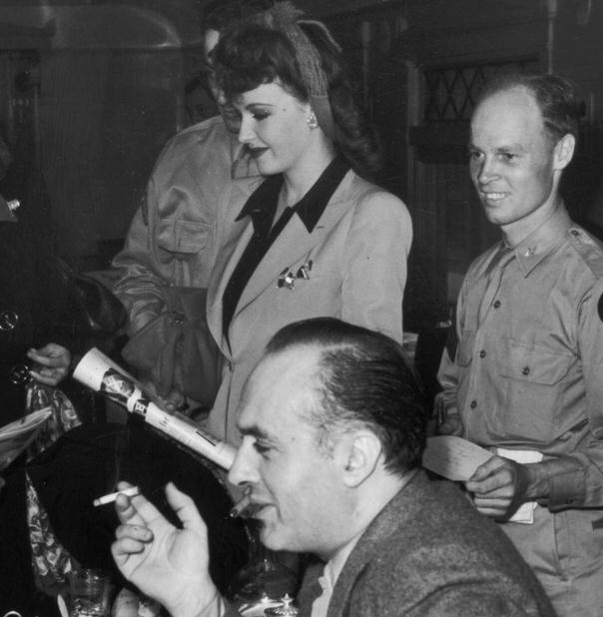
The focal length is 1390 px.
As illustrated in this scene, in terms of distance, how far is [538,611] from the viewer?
1.65 metres

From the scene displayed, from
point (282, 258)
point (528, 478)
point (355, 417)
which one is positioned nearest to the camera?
point (355, 417)

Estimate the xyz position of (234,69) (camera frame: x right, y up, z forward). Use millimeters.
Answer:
(-169, 590, 3480)

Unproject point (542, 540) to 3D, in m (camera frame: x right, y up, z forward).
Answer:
(0.51, -0.50, 2.98)

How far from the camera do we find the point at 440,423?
10.8 ft

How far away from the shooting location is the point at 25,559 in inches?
128

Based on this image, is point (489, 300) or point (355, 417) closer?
point (355, 417)

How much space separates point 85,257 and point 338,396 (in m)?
2.15

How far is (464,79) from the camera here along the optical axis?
423cm

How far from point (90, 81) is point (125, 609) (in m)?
1.98

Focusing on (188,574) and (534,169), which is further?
(534,169)

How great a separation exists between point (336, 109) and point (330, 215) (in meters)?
0.27

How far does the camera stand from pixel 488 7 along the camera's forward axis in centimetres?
416

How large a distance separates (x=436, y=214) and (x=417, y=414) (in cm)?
244

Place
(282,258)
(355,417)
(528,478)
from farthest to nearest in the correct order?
(282,258) > (528,478) > (355,417)

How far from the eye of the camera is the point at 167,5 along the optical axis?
4088 mm

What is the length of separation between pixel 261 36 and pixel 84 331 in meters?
0.93

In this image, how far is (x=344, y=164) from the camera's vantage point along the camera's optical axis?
346 centimetres

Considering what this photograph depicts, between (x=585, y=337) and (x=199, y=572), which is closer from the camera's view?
(x=199, y=572)

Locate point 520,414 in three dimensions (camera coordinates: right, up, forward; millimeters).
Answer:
(469, -230, 3007)

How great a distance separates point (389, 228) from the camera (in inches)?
132

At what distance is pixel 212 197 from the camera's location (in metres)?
3.78

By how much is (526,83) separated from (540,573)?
1.08m
